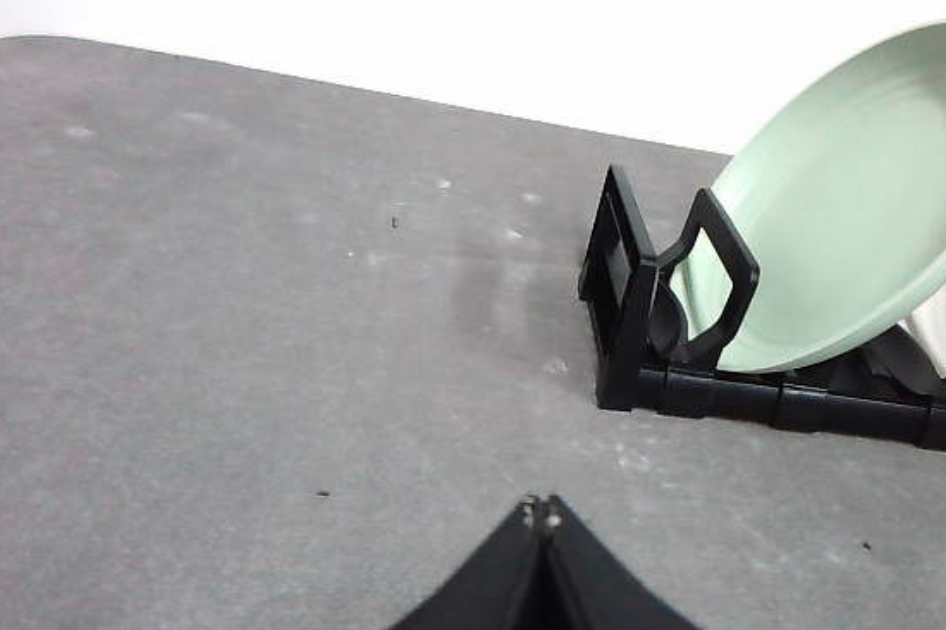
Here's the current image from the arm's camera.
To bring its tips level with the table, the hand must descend 11.9 cm.
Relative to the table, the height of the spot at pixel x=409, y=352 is 0.0 cm.
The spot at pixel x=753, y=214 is 6.0 cm above the table.
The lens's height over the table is 21.0 cm.
